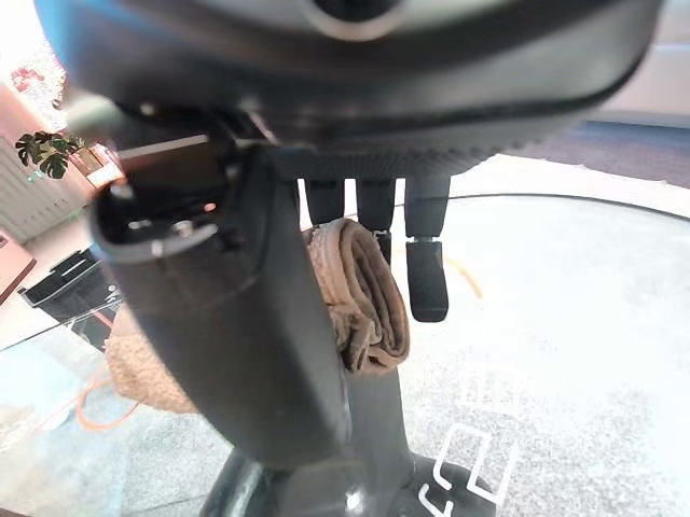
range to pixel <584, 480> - 10.5 centimeters
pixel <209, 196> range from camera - 5.7 centimeters
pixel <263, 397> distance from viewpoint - 7.1 centimeters
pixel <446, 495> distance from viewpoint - 11.6 centimeters
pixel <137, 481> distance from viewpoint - 19.1 centimeters
